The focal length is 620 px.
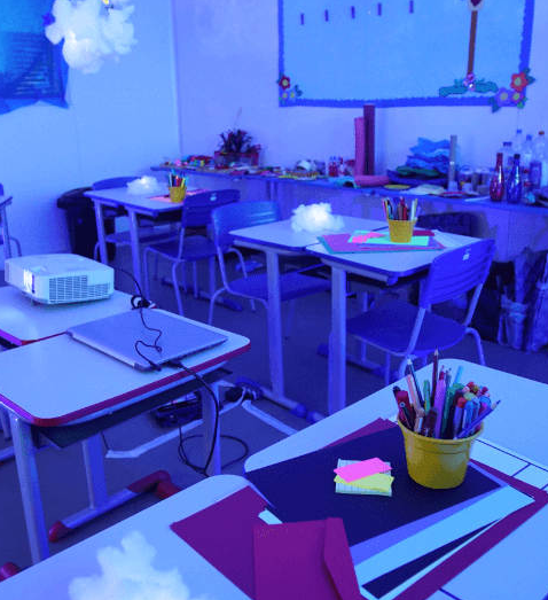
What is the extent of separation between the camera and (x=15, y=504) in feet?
7.10

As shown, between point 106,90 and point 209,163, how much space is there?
4.14 ft

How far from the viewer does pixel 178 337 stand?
1.48m

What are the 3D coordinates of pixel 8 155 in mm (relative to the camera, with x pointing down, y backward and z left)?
(-1236, -5216, 2266)

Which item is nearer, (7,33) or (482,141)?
(482,141)

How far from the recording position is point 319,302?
4.26 metres

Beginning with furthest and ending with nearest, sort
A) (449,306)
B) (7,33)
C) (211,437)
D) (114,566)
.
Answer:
1. (7,33)
2. (449,306)
3. (211,437)
4. (114,566)

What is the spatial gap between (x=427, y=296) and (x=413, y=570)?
4.68 ft

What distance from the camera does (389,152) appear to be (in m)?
4.38

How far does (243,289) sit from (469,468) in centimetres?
207

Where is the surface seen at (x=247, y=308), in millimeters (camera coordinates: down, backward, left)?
(50, -4064, 178)

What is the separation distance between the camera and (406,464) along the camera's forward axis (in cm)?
102

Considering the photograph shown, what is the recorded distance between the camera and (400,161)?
14.2 feet

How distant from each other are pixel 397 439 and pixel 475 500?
0.61 ft

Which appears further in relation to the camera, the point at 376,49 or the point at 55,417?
the point at 376,49

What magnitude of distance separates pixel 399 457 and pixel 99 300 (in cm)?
114

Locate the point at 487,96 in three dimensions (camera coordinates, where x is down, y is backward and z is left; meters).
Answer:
(-1.25, -3.76, -1.31)

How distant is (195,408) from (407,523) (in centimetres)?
195

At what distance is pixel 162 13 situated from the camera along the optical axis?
5.87 metres

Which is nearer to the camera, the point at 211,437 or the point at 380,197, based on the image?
the point at 211,437

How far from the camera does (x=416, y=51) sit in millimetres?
4052

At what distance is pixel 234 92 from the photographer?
551cm

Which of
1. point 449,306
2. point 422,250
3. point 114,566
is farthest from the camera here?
point 449,306
